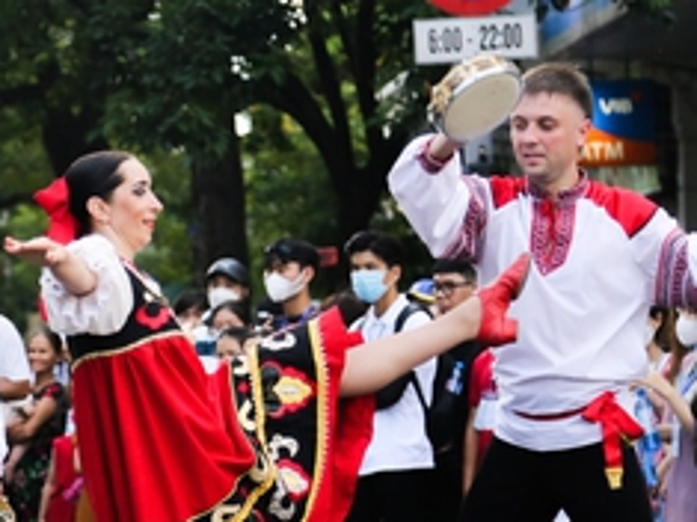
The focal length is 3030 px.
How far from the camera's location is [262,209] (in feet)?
135

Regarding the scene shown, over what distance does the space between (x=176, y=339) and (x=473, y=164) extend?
8786 millimetres

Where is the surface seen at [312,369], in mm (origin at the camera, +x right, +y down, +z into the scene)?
(-95, 291, 8136)

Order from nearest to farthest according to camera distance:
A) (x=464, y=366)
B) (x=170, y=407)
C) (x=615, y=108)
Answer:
(x=170, y=407)
(x=464, y=366)
(x=615, y=108)

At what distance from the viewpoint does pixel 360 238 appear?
13.5m

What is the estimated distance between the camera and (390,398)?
13.6m

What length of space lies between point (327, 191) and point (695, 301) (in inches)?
1121

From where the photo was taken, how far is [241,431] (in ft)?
26.4

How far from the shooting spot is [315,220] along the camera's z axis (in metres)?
37.5

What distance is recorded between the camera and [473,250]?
8658 mm

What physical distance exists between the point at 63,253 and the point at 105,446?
0.62 metres

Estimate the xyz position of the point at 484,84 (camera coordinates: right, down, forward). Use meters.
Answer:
(0.35, -0.46, 7.95)

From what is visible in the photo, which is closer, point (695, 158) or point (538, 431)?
point (538, 431)

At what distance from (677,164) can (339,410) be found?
79.6 ft

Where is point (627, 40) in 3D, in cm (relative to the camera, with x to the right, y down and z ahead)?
(267, -212, 2937)

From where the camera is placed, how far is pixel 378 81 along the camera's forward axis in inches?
1106

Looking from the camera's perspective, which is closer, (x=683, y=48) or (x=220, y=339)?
(x=220, y=339)

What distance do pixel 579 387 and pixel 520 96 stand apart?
0.83m

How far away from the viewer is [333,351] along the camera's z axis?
26.8 ft

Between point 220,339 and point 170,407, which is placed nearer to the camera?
point 170,407

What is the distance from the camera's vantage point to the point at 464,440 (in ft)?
45.2

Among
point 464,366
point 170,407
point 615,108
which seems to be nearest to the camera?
point 170,407

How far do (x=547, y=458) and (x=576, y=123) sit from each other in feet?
3.13
